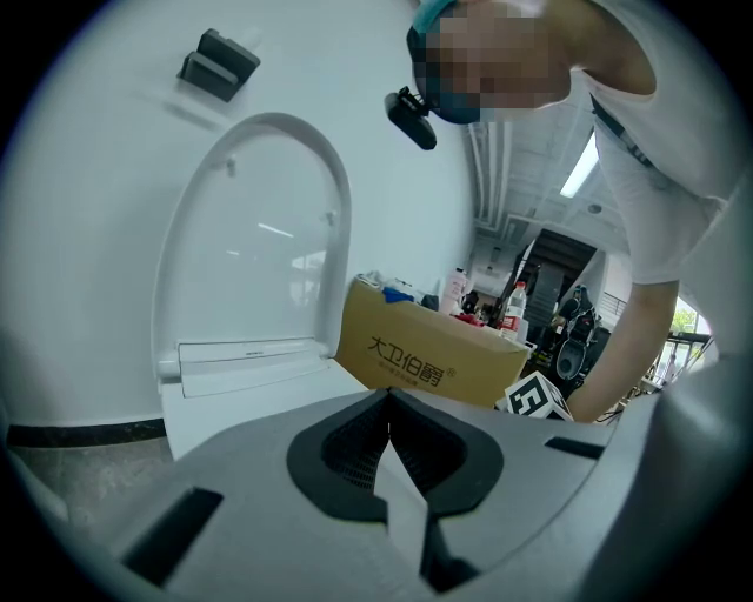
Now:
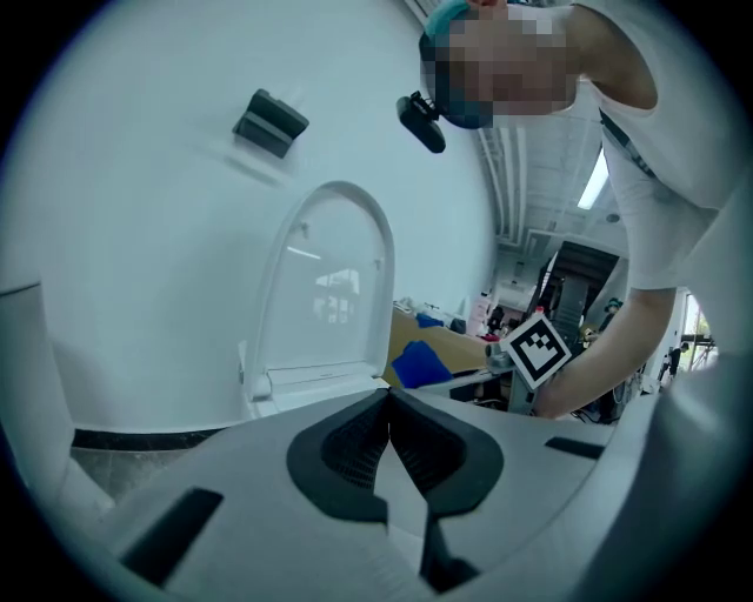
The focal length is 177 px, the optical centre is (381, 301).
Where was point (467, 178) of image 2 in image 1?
[448, 152]
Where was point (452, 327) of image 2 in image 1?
[423, 303]
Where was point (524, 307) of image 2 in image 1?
[498, 293]
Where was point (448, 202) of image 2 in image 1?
[426, 174]
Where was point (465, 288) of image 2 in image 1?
[440, 270]
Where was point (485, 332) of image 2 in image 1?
[459, 311]
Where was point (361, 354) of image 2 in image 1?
[309, 329]
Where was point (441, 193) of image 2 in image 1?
[418, 162]
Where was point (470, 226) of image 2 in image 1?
[448, 204]
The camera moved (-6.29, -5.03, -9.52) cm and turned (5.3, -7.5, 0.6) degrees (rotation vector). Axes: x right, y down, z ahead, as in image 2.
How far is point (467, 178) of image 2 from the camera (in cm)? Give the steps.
Same point in image 1: (448, 152)
Lens distortion: too large to triangulate
Depth ≈ 138.9 cm
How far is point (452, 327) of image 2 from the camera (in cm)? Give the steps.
Same point in image 1: (423, 303)
Lens distortion: small
With the camera's turn undone = (423, 303) rotated by (-5.3, 7.5, -0.6) degrees = (449, 319)
Parallax in y = 319 − 327 = -8 px, too small to triangulate
Depth ≈ 86.4 cm
